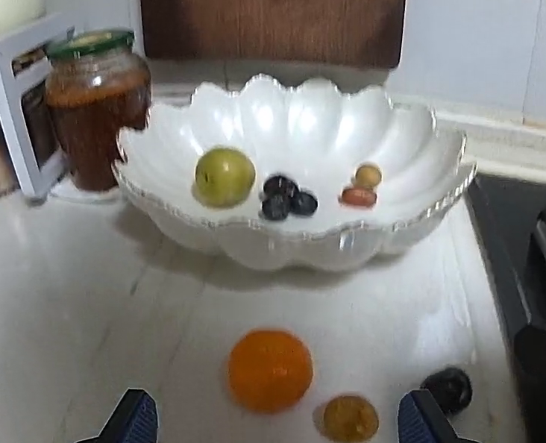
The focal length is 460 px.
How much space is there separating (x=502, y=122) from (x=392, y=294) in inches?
11.55

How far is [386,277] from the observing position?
0.32 meters

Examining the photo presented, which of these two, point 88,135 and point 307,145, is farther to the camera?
point 307,145

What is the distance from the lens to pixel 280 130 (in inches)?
18.64

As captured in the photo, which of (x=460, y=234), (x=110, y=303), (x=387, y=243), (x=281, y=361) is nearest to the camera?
(x=281, y=361)

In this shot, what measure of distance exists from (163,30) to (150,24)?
17 mm

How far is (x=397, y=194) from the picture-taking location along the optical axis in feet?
1.28

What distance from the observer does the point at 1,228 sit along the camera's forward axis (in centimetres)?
39.0

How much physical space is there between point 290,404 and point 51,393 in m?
0.14

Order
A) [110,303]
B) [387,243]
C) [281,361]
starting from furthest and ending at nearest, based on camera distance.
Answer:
[110,303] > [387,243] > [281,361]

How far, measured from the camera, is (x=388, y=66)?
431 mm

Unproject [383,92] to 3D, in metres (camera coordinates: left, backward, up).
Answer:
(-0.111, -0.450, 0.134)

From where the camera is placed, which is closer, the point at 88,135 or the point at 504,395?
the point at 504,395

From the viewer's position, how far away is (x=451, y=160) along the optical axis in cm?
35.6

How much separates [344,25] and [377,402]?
1.136ft

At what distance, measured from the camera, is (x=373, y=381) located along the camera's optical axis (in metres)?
0.25

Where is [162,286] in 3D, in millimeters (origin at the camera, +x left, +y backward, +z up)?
(79, -316, -45)

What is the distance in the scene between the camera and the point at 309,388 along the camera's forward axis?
9.58 inches

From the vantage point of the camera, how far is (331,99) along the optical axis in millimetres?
472

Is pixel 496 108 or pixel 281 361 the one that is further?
pixel 496 108

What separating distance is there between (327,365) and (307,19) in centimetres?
32.9

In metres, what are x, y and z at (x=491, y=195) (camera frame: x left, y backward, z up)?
(-0.210, -0.408, 0.030)

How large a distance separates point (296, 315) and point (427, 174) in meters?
0.18
